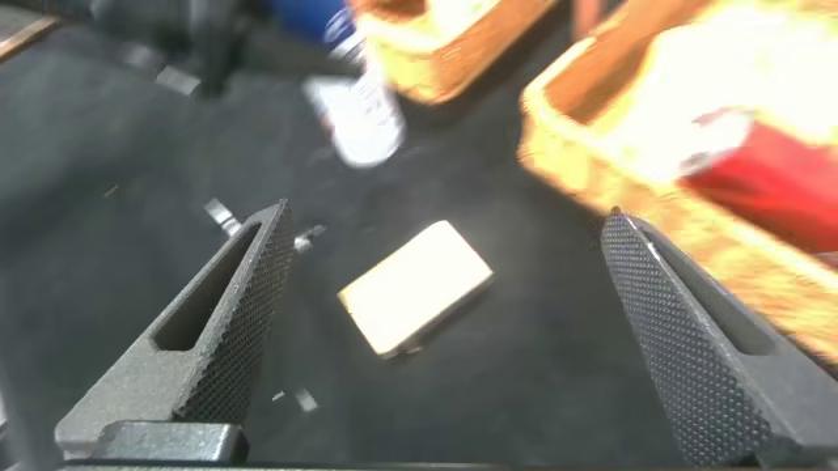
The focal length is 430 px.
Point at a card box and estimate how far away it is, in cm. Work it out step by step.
Position in the image: (418, 284)
Edges: (360, 329), (472, 247)
Size in the image = √((472 − 360)² + (329 − 247)²) = 139 px
Actual size ≈ 10.6 cm
Distance = focal length × actual size / size in the image = 430 × 10.6 / 139 = 32.8 cm
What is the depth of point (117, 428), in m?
0.065
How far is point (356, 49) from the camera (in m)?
0.271
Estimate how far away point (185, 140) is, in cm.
47.1
